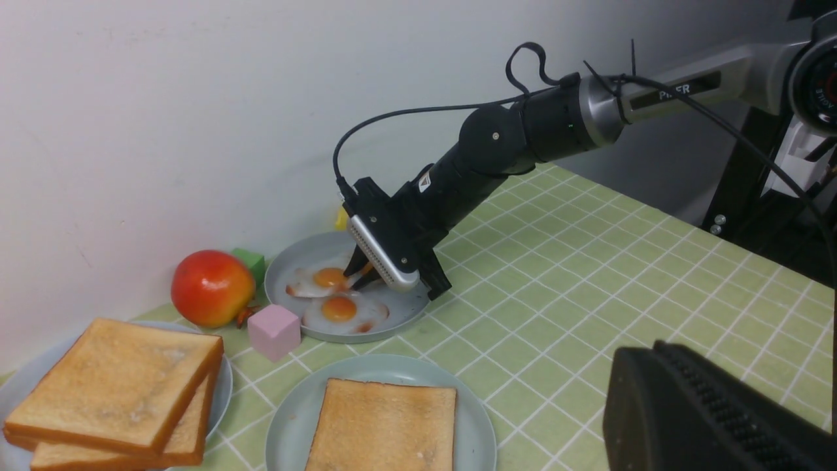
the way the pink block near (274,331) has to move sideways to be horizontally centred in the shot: right.
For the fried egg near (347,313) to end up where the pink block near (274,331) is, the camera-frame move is 2.4 inches left, 0.3 inches down and 2.8 inches back.
